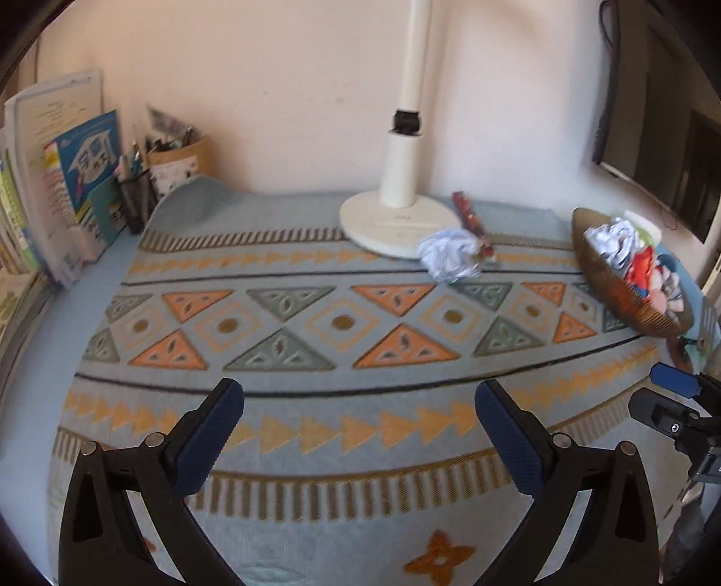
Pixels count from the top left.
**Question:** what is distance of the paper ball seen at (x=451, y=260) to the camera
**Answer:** approximately 245 millimeters

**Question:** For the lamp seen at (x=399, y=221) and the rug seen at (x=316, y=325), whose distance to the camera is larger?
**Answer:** the lamp

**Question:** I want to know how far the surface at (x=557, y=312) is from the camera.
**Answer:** approximately 254 millimeters

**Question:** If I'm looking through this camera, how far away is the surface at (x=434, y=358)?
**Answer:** approximately 210 millimeters

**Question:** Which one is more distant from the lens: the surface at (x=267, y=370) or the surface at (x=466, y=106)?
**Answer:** the surface at (x=466, y=106)

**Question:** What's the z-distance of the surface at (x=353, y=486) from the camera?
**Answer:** approximately 140 millimeters

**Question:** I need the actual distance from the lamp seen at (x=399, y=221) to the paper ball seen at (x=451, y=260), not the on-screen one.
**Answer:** approximately 104 millimeters

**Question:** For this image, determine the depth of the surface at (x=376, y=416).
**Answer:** approximately 174 millimeters

